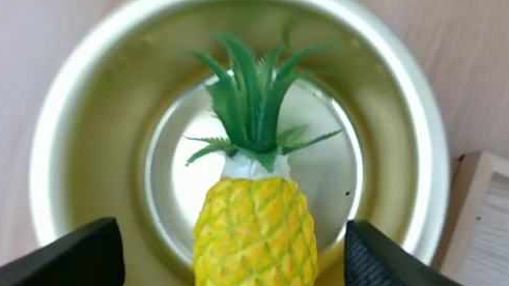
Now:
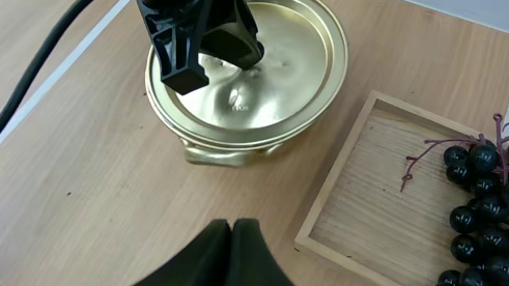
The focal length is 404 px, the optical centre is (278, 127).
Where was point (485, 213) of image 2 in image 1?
out of view
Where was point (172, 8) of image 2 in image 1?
out of view
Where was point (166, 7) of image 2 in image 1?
out of view
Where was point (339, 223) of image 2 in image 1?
out of view
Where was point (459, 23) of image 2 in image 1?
out of view
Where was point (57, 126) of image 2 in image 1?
out of view
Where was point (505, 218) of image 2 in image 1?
out of view
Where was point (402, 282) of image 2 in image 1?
out of view
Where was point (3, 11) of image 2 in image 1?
out of view
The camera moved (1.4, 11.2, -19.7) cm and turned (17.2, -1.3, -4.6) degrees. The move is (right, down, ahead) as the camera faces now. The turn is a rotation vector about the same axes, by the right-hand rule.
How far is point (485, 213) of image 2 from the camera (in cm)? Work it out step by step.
Match in image 1: out of view, so can't triangulate
Depth by eye ≈ 29.1 cm
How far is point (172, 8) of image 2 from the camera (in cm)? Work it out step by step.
Match in image 1: out of view, so can't triangulate
Depth by eye ≈ 24.1 cm
